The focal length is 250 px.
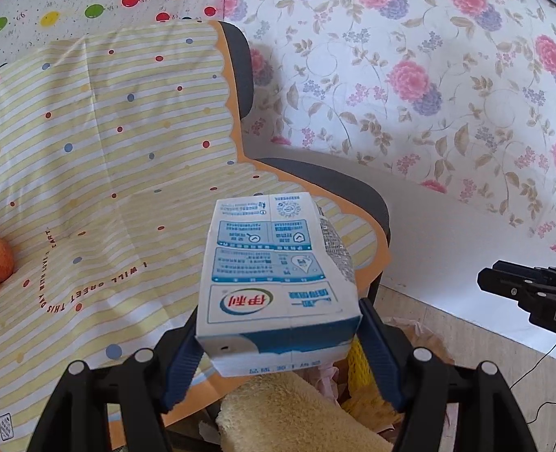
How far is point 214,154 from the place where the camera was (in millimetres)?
508

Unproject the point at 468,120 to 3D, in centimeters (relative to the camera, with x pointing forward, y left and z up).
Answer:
(45.6, -47.5, 27.6)

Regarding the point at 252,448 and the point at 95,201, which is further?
the point at 95,201

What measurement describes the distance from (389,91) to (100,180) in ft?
2.239

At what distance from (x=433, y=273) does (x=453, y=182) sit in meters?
0.317

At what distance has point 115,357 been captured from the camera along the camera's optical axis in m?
0.156

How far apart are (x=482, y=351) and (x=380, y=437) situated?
2.422 feet

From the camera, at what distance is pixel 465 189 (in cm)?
54.0

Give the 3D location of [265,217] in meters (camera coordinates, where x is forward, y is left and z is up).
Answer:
(0.153, 0.008, 0.005)

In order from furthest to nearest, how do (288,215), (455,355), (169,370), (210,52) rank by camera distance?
(455,355) > (210,52) > (288,215) > (169,370)

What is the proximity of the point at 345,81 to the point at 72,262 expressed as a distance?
722 millimetres

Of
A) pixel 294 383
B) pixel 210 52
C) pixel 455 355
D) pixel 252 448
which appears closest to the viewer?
pixel 252 448

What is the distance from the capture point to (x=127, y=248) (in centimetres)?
27.1

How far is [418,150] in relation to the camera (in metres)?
0.578

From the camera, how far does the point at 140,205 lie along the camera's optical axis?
376 millimetres

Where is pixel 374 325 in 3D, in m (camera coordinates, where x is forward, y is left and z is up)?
(0.088, -0.038, -0.038)

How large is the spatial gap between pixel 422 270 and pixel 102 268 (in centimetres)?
84.9

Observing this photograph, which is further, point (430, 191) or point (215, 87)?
point (430, 191)

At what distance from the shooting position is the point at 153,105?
15.06 inches

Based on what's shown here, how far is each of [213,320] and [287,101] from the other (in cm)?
76.1

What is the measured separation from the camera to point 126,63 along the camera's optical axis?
1.041 feet

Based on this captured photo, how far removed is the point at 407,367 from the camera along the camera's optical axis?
2.57 inches
